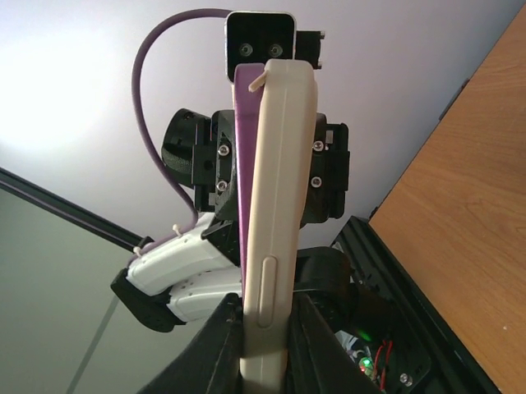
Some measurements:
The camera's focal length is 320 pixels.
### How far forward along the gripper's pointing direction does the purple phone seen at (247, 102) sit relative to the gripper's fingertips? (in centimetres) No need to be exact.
2cm

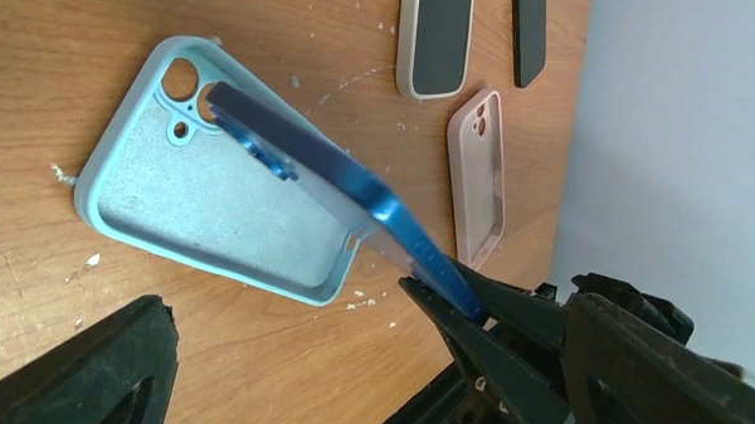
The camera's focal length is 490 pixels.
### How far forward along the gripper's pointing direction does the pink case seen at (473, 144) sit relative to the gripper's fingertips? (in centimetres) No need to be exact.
29cm

